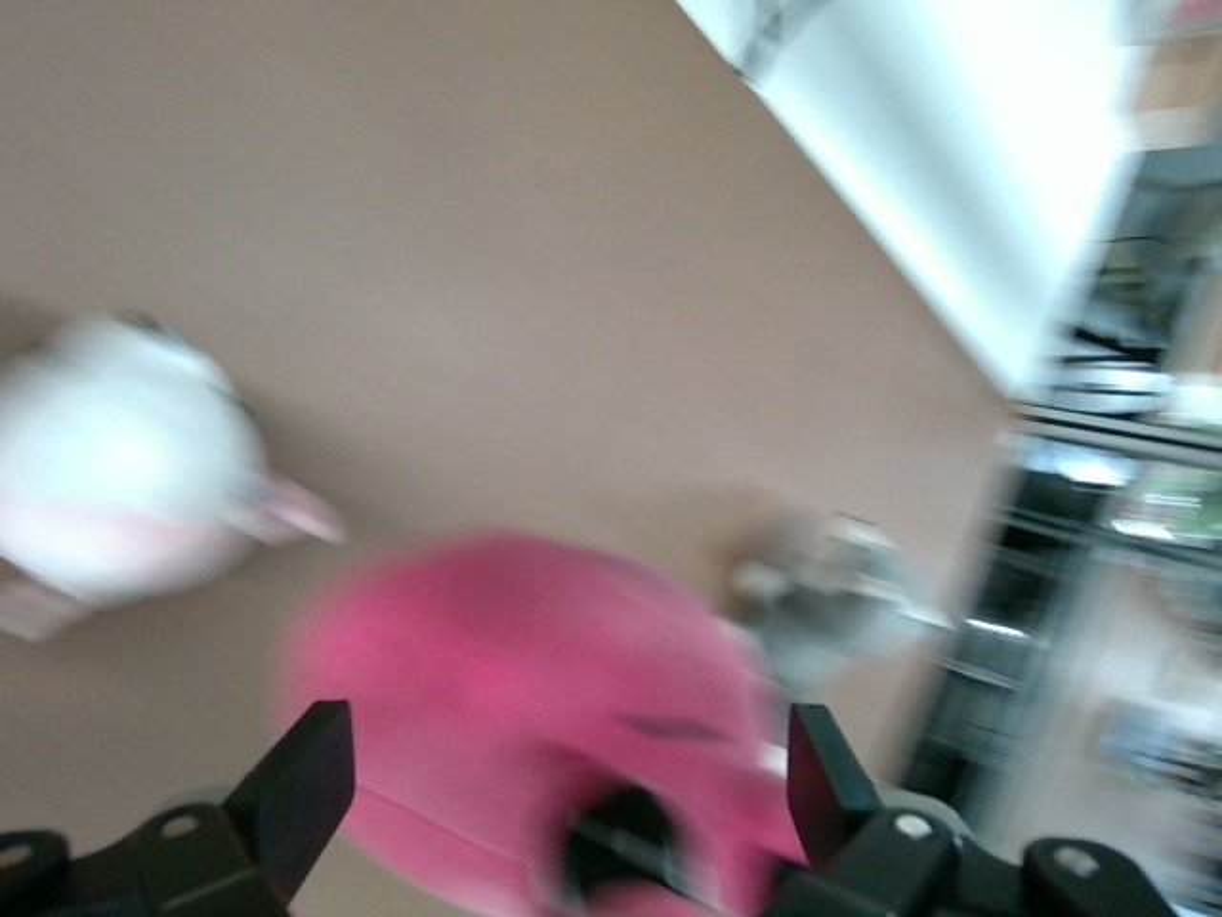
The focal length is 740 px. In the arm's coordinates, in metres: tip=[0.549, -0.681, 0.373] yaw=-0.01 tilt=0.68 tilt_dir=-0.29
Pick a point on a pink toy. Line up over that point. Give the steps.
Pink toy: at (527, 679)
Going straight down, the gripper lands at: (290, 504)
Gap right in the picture ≈ 0.022 m
Gap up in the picture ≈ -0.019 m
Picture right, in the arm's axes = (cos(yaw), sin(yaw)) = (cos(-0.01), sin(-0.01)) = (1.000, -0.010)
Picture up, in the arm's axes = (-sin(yaw), cos(yaw)) = (0.010, 1.000)
Move = gap right × picture right + gap up × picture up = 0.022 × (1.000, -0.010) + (-0.019) × (0.010, 1.000) = (0.022, -0.019) m
Goal = tip + move = (0.549, -0.681) + (0.022, -0.019) = (0.571, -0.700) m
Distance to move = √(0.022² + (-0.019)²) = 0.029 m
Lined up before moving (within 0.02 m)? 0.029 ≥ 0.02, so no
